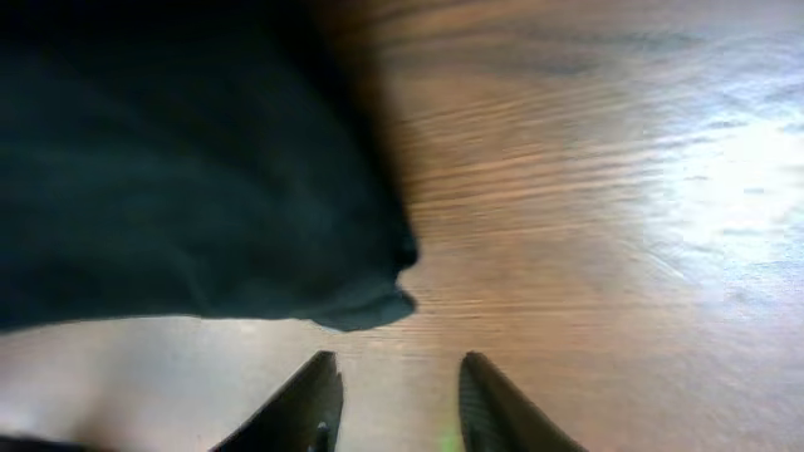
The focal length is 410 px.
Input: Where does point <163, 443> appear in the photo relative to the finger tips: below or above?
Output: Point <163, 443> appears below the finger tips in the photo.
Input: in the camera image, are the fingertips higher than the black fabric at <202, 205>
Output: No.
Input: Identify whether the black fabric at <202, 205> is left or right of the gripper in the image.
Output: left
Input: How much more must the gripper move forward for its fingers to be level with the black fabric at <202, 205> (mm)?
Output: Around 48 mm to go.
